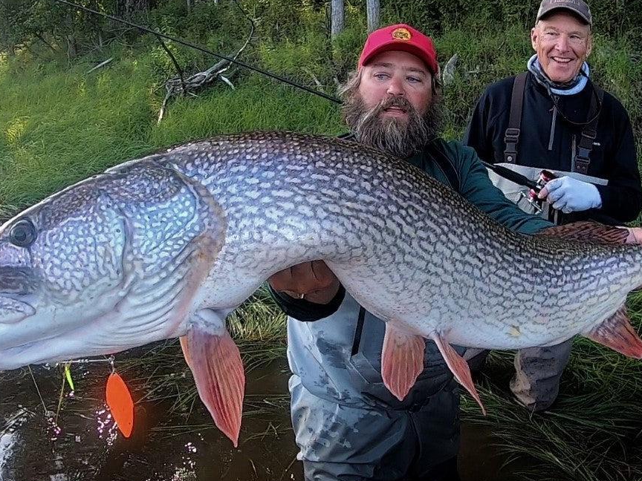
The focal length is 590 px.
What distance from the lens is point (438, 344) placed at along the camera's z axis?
6.03 ft

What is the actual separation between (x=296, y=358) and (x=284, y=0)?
11.1m

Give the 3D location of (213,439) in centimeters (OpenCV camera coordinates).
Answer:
(-57, 105, 313)

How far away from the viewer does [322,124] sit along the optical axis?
21.8 feet

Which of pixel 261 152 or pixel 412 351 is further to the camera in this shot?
pixel 412 351

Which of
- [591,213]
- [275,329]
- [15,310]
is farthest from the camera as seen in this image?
[275,329]

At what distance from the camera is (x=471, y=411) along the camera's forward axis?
3311mm

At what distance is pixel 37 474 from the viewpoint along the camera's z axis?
2820 millimetres

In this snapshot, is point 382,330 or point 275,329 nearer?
point 382,330

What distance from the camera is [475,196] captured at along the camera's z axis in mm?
2439

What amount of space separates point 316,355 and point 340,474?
0.47m

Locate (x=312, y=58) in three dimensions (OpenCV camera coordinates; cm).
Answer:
(-13, -272, 877)

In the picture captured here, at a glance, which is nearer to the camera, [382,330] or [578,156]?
[382,330]

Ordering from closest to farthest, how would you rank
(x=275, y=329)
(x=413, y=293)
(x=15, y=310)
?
1. (x=15, y=310)
2. (x=413, y=293)
3. (x=275, y=329)

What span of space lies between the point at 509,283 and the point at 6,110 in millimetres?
12769

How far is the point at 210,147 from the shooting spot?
1557 mm

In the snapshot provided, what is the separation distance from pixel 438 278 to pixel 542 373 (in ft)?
5.74

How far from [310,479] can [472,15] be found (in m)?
8.59

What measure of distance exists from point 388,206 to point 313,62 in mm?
7414

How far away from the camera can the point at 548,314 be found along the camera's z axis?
2.07m

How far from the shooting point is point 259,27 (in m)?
11.7

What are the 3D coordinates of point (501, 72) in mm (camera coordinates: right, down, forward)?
(1979, -1853, 6538)

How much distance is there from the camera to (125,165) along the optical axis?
5.10 feet
